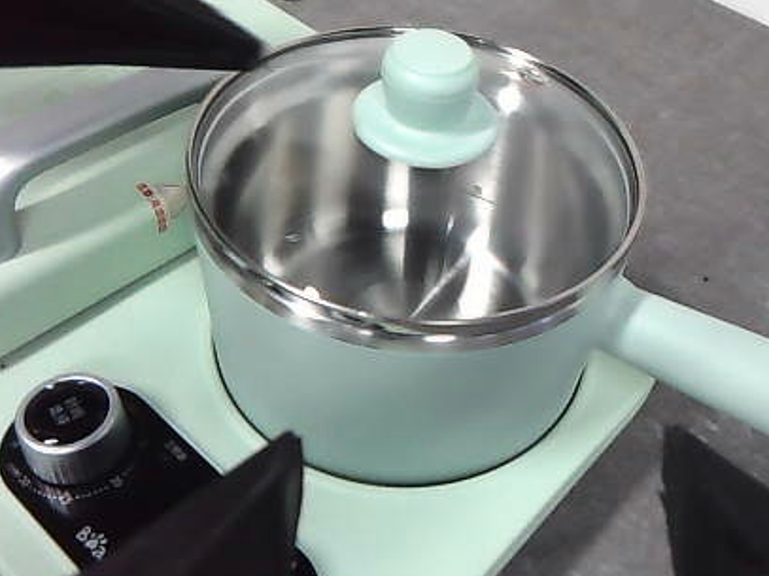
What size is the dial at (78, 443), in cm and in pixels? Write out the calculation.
Real span ≈ 3.7 cm
Edge pixels: (53, 381), (93, 481)
Span in the image = √((93 − 53)² + (481 − 381)²) = 108 px
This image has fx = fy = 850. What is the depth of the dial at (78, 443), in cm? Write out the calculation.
Depth = focal length × real span ÷ span in the image = 850 × 3.7 ÷ 108 = 29.1 cm
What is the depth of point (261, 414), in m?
0.304
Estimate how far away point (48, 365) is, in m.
0.322
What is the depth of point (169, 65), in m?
0.211
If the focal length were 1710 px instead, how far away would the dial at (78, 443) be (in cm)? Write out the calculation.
Depth = focal length × real span ÷ span in the image = 1710 × 3.7 ÷ 108 = 58.6 cm
